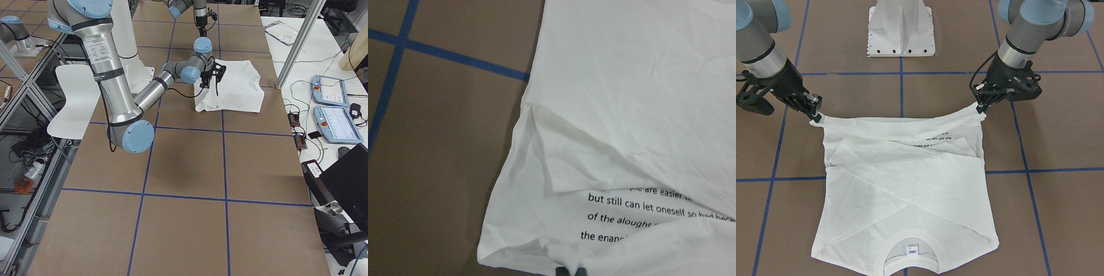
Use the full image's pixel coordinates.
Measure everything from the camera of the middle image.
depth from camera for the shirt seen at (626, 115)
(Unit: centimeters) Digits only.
34

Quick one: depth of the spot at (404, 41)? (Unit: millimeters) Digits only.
285

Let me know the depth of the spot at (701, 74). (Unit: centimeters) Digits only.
37

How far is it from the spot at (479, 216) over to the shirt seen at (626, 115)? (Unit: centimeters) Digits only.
21

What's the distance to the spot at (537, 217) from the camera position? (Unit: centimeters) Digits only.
30

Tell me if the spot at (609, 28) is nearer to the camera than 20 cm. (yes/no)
No.

